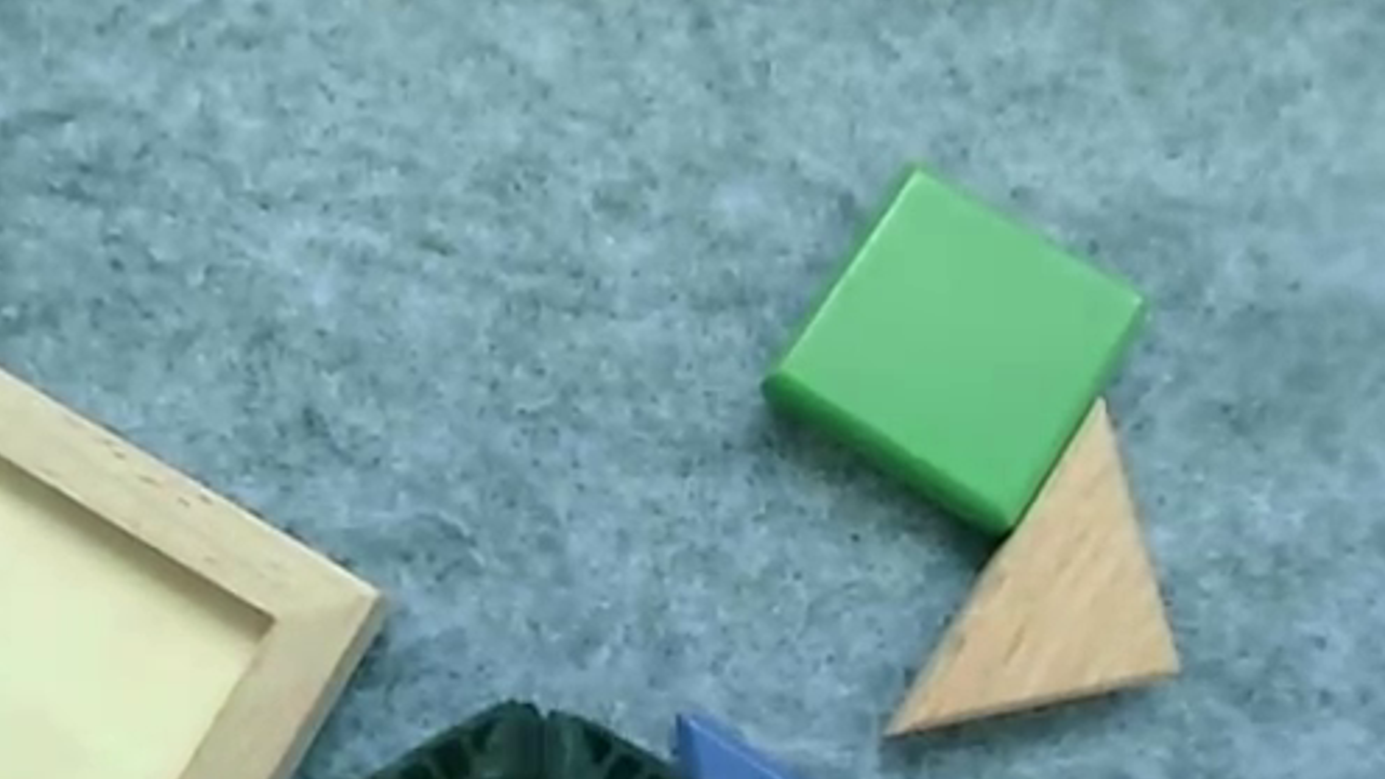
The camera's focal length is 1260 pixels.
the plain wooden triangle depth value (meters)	0.15
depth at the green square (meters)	0.16
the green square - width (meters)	0.03
